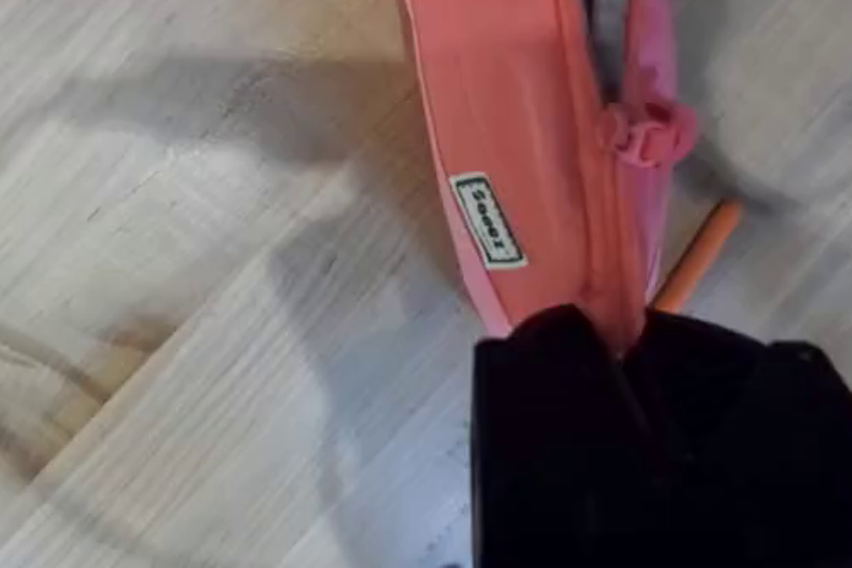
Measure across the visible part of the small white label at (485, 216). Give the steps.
True size ≈ 2.9 cm
Opposite edges: (468, 173), (507, 268)
Size in the image = √((507 − 468)² + (268 − 173)²) = 103 px
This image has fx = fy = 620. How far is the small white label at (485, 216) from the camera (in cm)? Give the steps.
Depth = focal length × true size ÷ size in the image = 620 × 2.9 ÷ 103 = 17.5 cm
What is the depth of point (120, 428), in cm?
22.8
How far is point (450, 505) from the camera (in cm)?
26.6
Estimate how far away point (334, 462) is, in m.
0.251
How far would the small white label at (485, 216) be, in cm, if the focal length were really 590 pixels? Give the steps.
Depth = focal length × true size ÷ size in the image = 590 × 2.9 ÷ 103 = 16.6 cm
